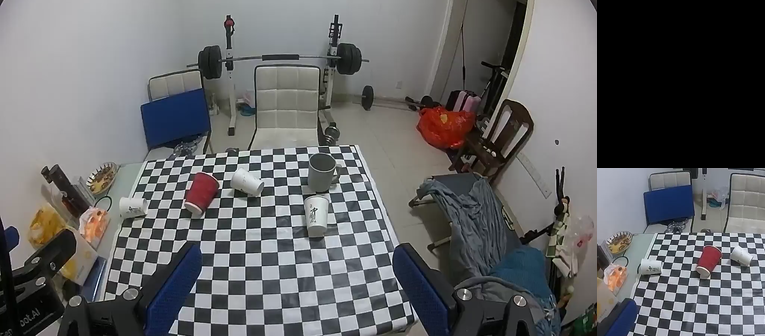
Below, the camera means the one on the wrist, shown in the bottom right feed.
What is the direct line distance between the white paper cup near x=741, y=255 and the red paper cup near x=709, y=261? Straight line: 147 millimeters.
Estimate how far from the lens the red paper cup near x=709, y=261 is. Looks like 663 millimeters.
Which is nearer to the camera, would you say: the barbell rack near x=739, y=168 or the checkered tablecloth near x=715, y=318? That's the checkered tablecloth.
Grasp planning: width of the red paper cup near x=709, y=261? Looks like 75 millimeters.
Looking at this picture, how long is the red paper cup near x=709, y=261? Looks like 145 millimeters.
